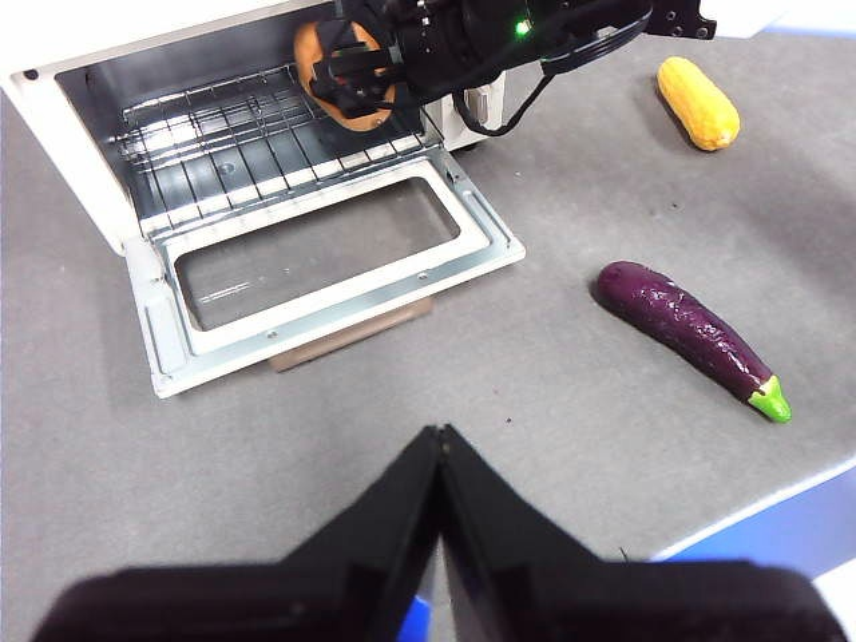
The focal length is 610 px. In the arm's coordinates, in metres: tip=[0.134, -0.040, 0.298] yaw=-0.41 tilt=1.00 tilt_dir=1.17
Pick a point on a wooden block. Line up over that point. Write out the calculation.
Wooden block: pixel (351, 339)
Going straight down, the gripper lands: below the picture
Error right in the picture ~ -0.078 m
Error up in the picture ~ 0.231 m
Picture right, in the arm's axes = (cos(yaw), sin(yaw)) = (cos(-0.41), sin(-0.41)) = (0.917, -0.399)
Picture up, in the arm's axes = (-sin(yaw), cos(yaw)) = (0.399, 0.917)
Move = error right * picture right + error up * picture up = -0.078 * (0.917, -0.399) + 0.231 * (0.399, 0.917) = (0.021, 0.243) m
New position = tip + move = (0.134, -0.040) + (0.021, 0.243) = (0.155, 0.203) m
Distance to move = sqrt(0.021**2 + 0.243**2) = 0.244 m
Lined up to begin with (within 0.02 m)? 0.244 >= 0.02, so no
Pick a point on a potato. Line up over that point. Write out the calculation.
Potato: pixel (309, 52)
Going straight down, the gripper lands: below the picture
Error right in the picture ~ -0.099 m
Error up in the picture ~ 0.382 m
Picture right, in the arm's axes = (cos(yaw), sin(yaw)) = (cos(-0.41), sin(-0.41)) = (0.917, -0.399)
Picture up, in the arm's axes = (-sin(yaw), cos(yaw)) = (0.399, 0.917)
Move = error right * picture right + error up * picture up = -0.099 * (0.917, -0.399) + 0.382 * (0.399, 0.917) = (0.062, 0.390) m
New position = tip + move = (0.134, -0.040) + (0.062, 0.390) = (0.196, 0.350) m
Distance to move = sqrt(0.062**2 + 0.390**2) = 0.395 m
Lined up to begin with (within 0.02 m)? 0.395 >= 0.02, so no
